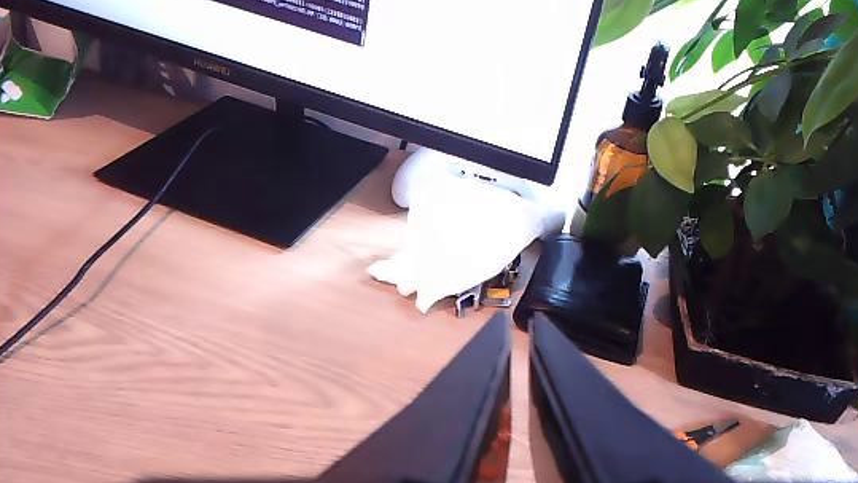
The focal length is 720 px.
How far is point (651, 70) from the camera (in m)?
0.565
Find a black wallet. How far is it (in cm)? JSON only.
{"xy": [589, 290], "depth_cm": 55.1}
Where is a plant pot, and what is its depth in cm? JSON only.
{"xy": [710, 369], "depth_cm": 50.0}
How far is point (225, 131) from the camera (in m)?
0.694
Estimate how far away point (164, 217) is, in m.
0.580
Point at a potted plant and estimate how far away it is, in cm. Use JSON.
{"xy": [826, 185], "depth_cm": 41.9}
